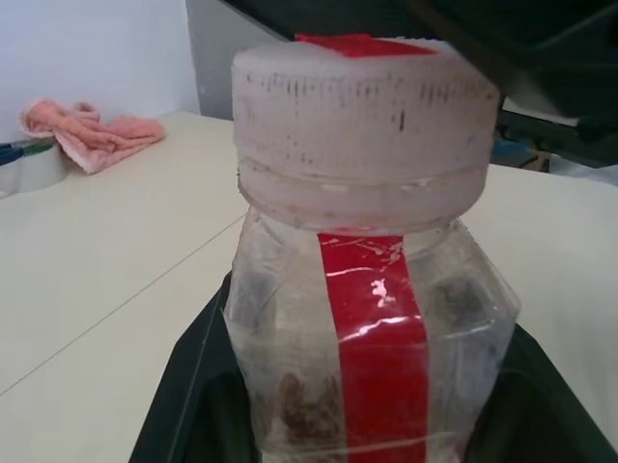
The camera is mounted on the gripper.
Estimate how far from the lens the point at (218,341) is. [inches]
The camera is 2.5 in from the point at (218,341).
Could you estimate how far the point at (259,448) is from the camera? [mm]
Roughly 64 mm from the viewpoint.
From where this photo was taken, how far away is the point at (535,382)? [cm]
Close to 6.0 cm.
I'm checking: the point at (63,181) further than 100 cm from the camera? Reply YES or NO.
NO
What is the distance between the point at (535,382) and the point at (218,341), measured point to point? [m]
0.051 m
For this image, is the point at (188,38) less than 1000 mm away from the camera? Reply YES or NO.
YES
